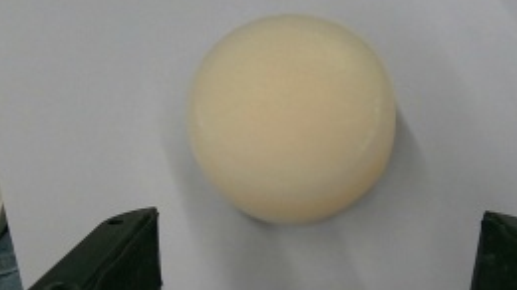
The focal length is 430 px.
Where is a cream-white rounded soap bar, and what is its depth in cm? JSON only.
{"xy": [293, 96], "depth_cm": 12.8}
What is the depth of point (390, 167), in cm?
15.8
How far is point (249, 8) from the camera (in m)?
0.178
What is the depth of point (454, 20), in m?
0.172
